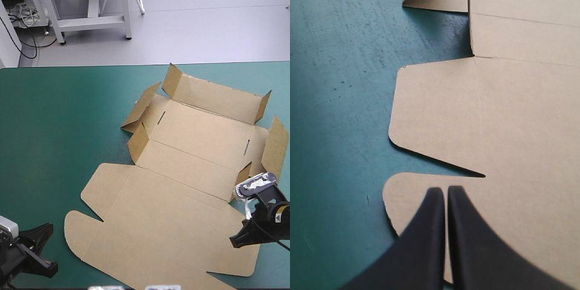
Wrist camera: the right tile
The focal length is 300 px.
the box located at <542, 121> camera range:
347 millimeters
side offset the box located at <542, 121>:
Right by 115 millimeters
